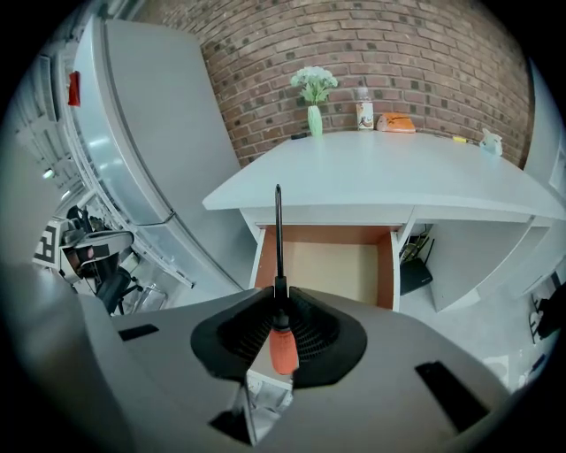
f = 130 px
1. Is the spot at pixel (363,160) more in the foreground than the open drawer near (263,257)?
Yes
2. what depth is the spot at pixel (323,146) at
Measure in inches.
12.9 inches
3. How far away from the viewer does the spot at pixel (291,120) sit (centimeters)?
57.0 centimeters
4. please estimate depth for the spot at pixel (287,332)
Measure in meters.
0.099 meters
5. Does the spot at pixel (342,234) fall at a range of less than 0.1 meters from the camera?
No
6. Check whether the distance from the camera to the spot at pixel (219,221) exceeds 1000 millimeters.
No
